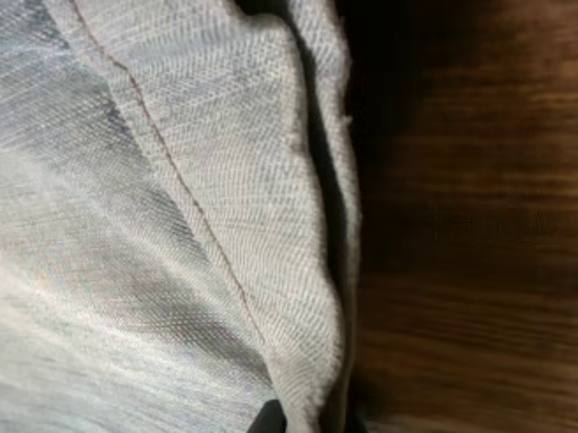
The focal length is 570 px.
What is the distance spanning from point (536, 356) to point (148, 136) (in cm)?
6.7

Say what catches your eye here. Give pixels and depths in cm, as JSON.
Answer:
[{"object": "shorts", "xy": [64, 168], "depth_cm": 10.9}]

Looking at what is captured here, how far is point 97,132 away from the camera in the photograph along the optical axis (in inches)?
3.92

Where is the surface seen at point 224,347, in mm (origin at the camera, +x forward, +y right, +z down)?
(114, -13, 26)

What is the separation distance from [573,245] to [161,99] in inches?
2.36

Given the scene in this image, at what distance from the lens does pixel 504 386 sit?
0.294 feet

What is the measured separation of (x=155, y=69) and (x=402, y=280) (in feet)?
0.157

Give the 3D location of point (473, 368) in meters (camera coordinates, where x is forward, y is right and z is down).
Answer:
(0.091, 0.030, 0.024)

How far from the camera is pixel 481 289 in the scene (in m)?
0.081

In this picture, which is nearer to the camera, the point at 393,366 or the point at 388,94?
the point at 388,94

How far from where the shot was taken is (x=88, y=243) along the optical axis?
0.119 m

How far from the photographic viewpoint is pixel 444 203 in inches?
3.00

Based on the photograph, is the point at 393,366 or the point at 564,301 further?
the point at 393,366

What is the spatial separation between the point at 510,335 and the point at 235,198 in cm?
4.5

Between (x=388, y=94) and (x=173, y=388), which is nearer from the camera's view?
(x=388, y=94)

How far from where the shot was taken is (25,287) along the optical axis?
14.2cm

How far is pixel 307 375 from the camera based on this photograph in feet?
0.271

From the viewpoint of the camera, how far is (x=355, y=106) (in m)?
0.076
